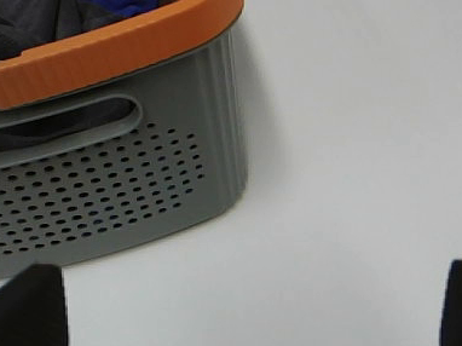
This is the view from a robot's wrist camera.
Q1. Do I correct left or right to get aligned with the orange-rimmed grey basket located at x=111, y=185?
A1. From the hand's current position, the orange-rimmed grey basket located at x=111, y=185 is to the left.

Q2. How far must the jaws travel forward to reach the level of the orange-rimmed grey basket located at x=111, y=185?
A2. Only counting the approach direction, the orange-rimmed grey basket located at x=111, y=185 is forward of the fingertip plane by 23 cm.

